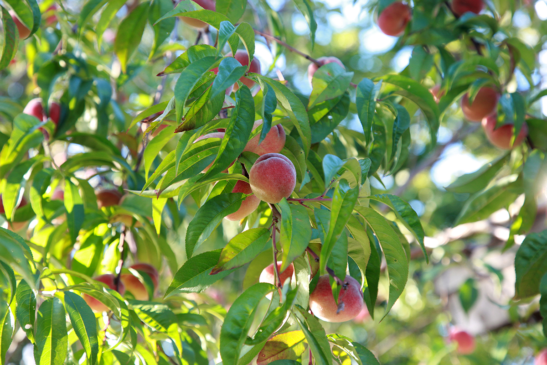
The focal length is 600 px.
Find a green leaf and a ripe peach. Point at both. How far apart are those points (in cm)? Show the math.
Green leaf: pixel (389, 252), depth ≈ 69.1 cm
Ripe peach: pixel (344, 300), depth ≈ 72.2 cm
Offset in the image plane ≈ 7.8 cm
Depth offset = 72.2 - 69.1 = 3.1 cm
Distance = √(offset in the image plane² + depth offset²) = √(7.8² + 3.1²) = 8.4 cm
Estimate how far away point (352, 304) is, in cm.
72.8
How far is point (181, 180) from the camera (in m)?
0.678
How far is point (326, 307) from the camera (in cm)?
71.8
